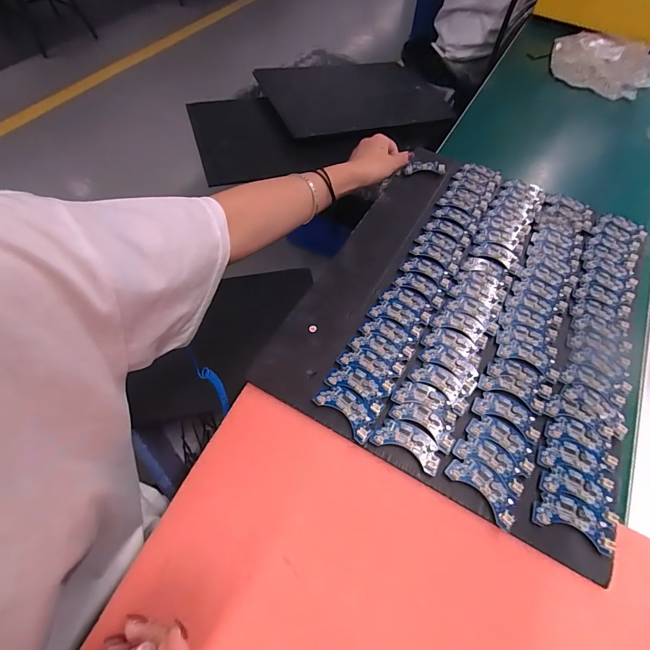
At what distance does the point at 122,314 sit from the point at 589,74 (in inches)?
38.99

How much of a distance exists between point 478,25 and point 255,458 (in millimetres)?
1537

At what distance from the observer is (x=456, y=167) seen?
1.860 feet

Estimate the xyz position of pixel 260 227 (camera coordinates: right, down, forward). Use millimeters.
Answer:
(-70, -105, 389)

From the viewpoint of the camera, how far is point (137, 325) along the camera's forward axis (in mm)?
278

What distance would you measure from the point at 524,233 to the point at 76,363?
1.762 feet

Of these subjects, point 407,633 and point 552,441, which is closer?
point 407,633

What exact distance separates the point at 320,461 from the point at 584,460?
0.816 ft

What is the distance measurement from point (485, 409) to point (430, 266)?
0.622 ft

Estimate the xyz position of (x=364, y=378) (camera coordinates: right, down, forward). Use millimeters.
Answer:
(40, 55, 373)

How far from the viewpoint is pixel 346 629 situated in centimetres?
27.9

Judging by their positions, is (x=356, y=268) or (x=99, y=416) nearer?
(x=99, y=416)

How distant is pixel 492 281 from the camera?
453mm

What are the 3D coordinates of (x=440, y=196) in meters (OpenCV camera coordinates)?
(0.171, -0.191, 0.534)

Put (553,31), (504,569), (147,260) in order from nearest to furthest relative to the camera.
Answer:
(147,260) → (504,569) → (553,31)

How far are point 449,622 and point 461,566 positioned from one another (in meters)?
0.041

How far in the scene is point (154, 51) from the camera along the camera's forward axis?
79.75 inches

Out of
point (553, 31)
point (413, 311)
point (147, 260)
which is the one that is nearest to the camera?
point (147, 260)

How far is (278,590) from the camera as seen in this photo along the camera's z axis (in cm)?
28.6

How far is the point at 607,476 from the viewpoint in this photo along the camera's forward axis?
332 mm

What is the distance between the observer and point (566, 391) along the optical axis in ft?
1.236

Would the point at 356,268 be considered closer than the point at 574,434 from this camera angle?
No

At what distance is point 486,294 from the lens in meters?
0.441
